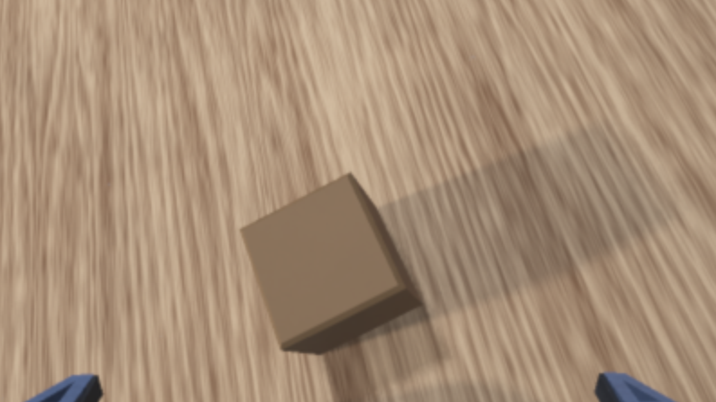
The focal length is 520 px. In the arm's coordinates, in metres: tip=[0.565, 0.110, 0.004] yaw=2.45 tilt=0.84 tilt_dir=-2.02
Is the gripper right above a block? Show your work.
Block: pixel (327, 269)
Spot straight below the gripper: (405, 380)
Error right in the image: about -0.015 m
Error up in the image: about 0.029 m
Image right, in the arm's axes = (cos(yaw), sin(yaw)) = (cos(2.45), sin(2.45)) = (-0.770, 0.638)
Image up, in the arm's axes = (-sin(yaw), cos(yaw)) = (-0.638, -0.770)
Move = error right * image right + error up * image up = -0.015 * (-0.770, 0.638) + 0.029 * (-0.638, -0.770) = (-0.007, -0.032) m
Goal = tip + move = (0.565, 0.110) + (-0.007, -0.032) = (0.558, 0.078) m
Length of the move = sqrt((-0.007)^2 + (-0.032)^2) = 0.033 m
Lined up (within 0.02 m)? 0.033 >= 0.02, so no
